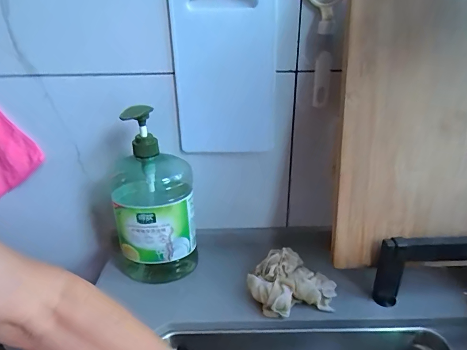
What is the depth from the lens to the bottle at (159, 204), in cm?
54.2
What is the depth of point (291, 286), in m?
0.497
